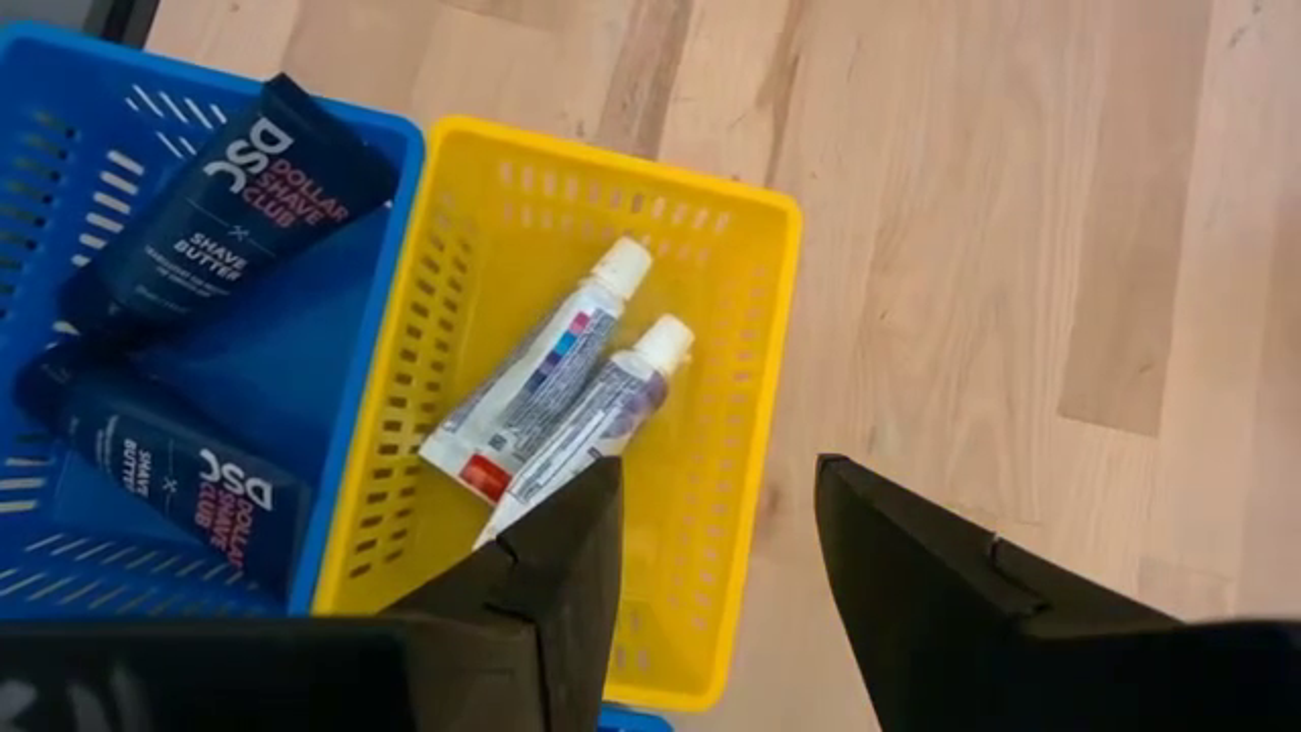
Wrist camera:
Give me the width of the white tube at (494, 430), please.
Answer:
about 25 mm
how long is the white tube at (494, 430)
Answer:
about 99 mm
